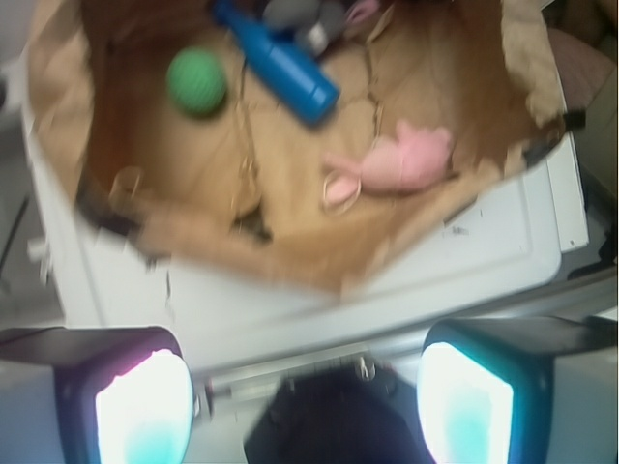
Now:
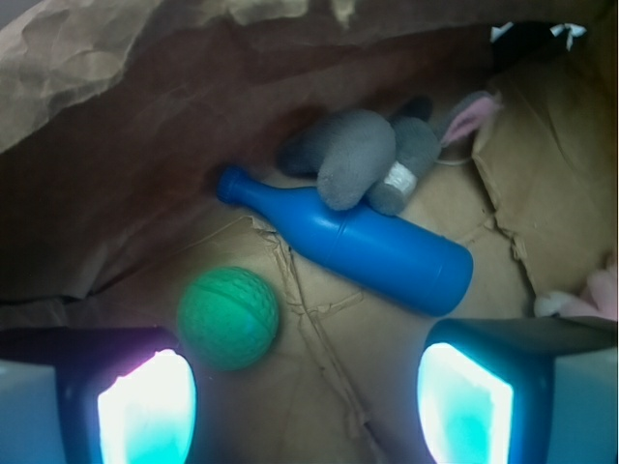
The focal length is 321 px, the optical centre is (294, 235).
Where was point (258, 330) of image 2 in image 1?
[210, 87]
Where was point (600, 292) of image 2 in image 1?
[404, 137]
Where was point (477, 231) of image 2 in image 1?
[359, 94]
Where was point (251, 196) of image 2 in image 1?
[229, 18]
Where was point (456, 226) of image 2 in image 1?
[348, 87]
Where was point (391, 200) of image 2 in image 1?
[307, 45]
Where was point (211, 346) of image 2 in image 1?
[181, 85]
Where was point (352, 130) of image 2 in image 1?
out of view
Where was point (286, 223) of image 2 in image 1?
[244, 39]
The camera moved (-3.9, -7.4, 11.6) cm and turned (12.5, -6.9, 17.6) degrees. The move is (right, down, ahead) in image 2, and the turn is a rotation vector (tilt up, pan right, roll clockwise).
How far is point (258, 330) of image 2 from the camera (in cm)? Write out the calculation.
In image 1: (210, 87)
Lens distortion: small
Without the rotation = (210, 87) rotated by (-12.5, 6.9, -17.6) degrees = (227, 190)
Parallax in y = 190 - 330 = -140 px
Pixels from centre = 190 - 235 = -45 px
Depth = (focal length * move down - pixels from centre * move ahead) / parallax = (321 * (-7.4) - (-45) * 11.6) / (-140) = (-2375.4 - (-522)) / (-140) = -1853.4 / (-140) = 13.2 cm
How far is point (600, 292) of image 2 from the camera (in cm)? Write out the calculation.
In image 1: (404, 137)
Lens distortion: too large to triangulate
Depth by eye ≈ 12.1 cm
